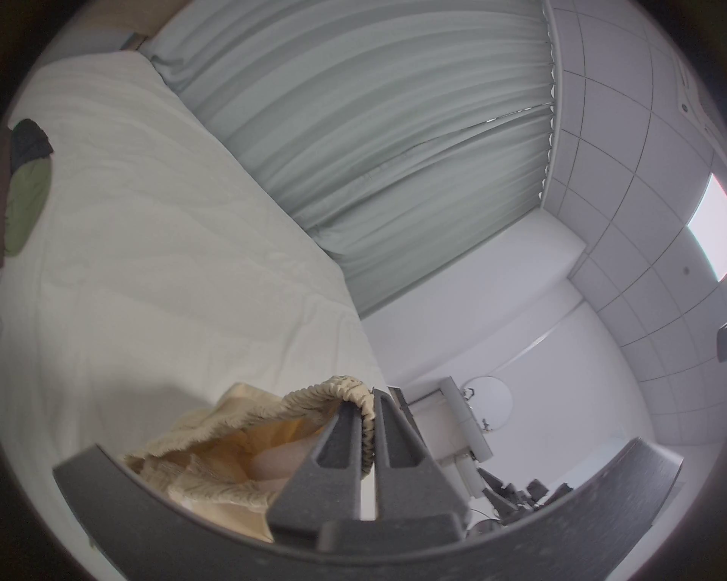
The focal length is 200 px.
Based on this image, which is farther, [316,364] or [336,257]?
[336,257]

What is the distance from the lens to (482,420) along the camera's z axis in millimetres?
1783

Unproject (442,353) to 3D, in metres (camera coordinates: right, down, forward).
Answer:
(0.768, 0.604, 1.803)

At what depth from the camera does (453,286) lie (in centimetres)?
199.7

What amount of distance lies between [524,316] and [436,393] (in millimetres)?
1489

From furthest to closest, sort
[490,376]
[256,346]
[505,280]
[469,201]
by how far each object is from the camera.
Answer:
1. [490,376]
2. [505,280]
3. [469,201]
4. [256,346]

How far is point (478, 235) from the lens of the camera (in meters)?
1.890

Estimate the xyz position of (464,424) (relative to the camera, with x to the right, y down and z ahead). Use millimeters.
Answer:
(1049, 1385, 1669)

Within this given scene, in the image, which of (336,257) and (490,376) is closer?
(336,257)

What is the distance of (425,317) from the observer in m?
1.984

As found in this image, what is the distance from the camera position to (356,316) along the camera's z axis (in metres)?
1.292

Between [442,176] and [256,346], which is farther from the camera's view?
[442,176]

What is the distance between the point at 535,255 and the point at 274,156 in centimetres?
256.8

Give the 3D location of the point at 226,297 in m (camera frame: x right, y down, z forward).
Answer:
(-0.306, 0.014, 0.386)

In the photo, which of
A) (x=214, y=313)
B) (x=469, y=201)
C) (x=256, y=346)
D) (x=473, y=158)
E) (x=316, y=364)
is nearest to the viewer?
(x=214, y=313)

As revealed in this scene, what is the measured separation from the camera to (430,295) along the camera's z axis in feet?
6.722

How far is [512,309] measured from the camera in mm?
1687

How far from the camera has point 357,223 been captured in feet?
4.492

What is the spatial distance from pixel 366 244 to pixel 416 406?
2000 millimetres

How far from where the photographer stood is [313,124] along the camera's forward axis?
2.670ft

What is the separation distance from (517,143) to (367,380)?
84.18 inches

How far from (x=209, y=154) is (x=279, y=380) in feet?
2.872

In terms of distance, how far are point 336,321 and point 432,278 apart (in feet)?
4.971
